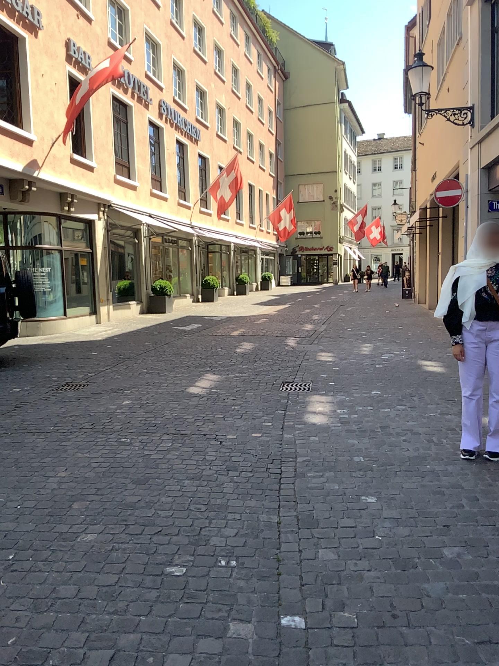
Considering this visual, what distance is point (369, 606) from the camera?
2250 millimetres

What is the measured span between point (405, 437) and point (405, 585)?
7.08 feet

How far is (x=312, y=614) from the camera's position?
7.27ft

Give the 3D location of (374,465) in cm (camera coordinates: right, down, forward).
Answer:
(86, 94, 387)

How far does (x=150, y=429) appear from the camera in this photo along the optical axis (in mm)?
4859

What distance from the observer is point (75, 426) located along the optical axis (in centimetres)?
497

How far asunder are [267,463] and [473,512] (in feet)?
4.72

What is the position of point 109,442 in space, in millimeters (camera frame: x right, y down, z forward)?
(-1145, 900, 4492)

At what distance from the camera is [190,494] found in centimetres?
343

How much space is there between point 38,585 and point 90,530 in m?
0.53

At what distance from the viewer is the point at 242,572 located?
2535mm

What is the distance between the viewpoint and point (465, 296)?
151 inches

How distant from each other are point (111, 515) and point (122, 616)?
97cm

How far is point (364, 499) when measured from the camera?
10.9 feet

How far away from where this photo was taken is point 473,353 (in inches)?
150

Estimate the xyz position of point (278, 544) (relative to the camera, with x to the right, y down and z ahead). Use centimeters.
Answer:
(14, 107, 281)

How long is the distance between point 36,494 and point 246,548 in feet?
4.86
